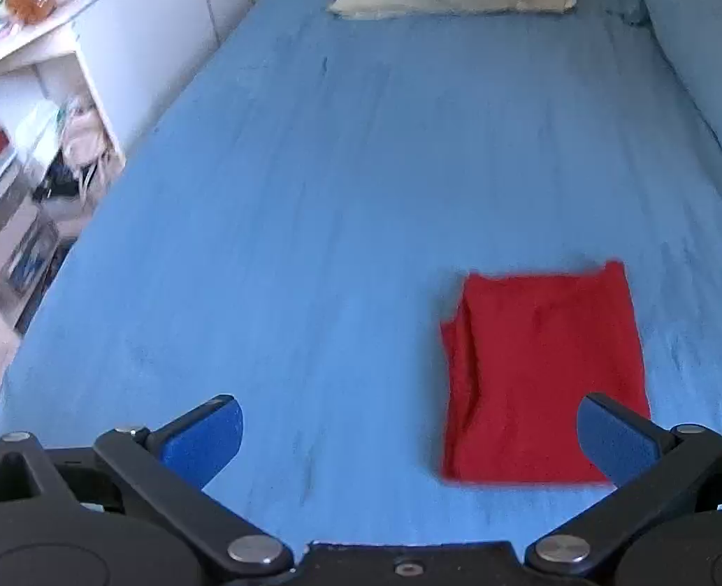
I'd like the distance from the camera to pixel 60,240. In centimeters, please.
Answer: ~130.6 centimeters
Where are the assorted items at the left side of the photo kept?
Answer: They are on the shelves of a white piece of furniture next to the bed.
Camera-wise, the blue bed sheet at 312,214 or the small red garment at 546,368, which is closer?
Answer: the small red garment
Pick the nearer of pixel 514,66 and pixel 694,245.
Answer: pixel 694,245
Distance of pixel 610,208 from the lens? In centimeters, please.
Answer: ~71.2 centimeters
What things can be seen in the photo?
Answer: A folded red cloth, a blue sheet, a white shelf unit with assorted items, and a gripper's two fingers with blue pads are in view.
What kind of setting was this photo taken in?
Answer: A bedroom, over a bed
